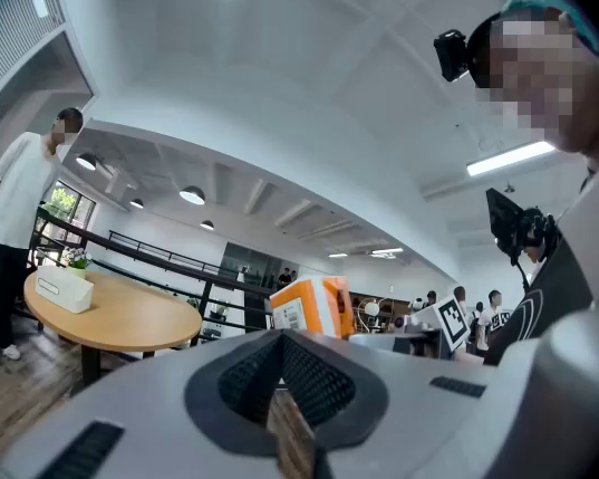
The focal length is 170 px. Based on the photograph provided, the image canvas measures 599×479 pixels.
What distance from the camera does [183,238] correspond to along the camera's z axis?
450.1cm

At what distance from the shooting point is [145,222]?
400.8cm

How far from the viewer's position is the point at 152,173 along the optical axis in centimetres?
354.5

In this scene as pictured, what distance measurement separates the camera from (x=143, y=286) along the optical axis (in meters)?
0.83

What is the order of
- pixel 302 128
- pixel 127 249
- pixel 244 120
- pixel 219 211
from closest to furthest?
pixel 127 249, pixel 244 120, pixel 302 128, pixel 219 211

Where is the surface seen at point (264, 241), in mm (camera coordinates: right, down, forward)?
(-1160, 71, 5582)

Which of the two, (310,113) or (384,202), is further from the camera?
(384,202)

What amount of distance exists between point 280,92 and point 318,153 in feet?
2.97

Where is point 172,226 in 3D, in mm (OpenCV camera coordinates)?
(-3919, -461, 4378)

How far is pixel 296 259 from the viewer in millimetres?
5971

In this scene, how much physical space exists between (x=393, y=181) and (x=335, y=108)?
127.2cm

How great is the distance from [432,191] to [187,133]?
3552mm

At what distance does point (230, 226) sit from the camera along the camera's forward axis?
202.72 inches

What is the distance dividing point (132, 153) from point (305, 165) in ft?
14.55

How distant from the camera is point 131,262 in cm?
359.9

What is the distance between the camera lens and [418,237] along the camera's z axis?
95.36 inches

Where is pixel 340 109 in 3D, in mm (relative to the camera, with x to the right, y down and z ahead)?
(592, -1741, 1977)

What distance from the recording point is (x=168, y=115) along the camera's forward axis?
109.1cm

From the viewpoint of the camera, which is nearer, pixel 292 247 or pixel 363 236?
pixel 363 236

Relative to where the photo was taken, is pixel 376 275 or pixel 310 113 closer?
pixel 310 113

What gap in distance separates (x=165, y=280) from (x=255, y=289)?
467.6 cm

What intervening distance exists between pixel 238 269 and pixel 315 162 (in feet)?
14.79

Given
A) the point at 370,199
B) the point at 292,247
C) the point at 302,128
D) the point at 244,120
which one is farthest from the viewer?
the point at 292,247
